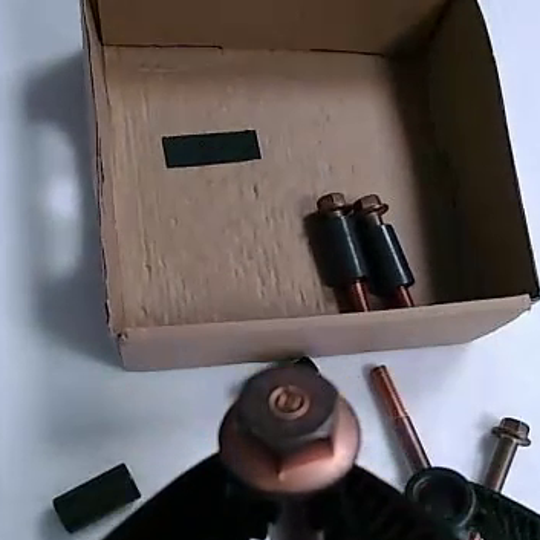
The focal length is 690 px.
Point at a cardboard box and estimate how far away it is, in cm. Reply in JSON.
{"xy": [363, 95], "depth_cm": 39.3}
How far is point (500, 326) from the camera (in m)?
0.343
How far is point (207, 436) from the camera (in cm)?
32.7
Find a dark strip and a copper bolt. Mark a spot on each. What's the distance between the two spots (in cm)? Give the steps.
Dark strip: pixel (210, 149), depth ~ 36.3 cm
Copper bolt: pixel (407, 436), depth ~ 34.0 cm
Difference in the image plane ~ 18.0 cm
Depth difference = 36.3 - 34.0 = 2.3 cm
Straight-line distance = sqrt(difference in the image plane**2 + depth difference**2) = sqrt(18.0**2 + 2.3**2) = 18.1 cm
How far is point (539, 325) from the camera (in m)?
0.383
